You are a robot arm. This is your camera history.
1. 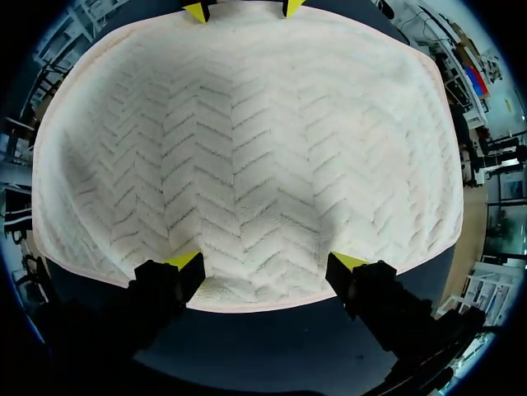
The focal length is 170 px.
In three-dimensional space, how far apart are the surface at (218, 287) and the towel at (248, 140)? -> approximately 4.1 in
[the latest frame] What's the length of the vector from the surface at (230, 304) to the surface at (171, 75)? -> approximately 7.9 in
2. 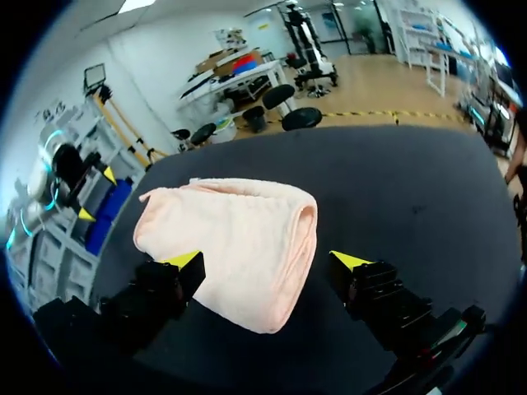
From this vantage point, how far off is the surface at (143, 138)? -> approximately 62.7 in
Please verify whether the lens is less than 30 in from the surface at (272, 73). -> no
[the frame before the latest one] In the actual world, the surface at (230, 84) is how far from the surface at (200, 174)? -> approximately 3.1 in
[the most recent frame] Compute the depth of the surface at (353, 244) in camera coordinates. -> approximately 7.0 in
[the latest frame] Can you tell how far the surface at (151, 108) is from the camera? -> approximately 62.7 in
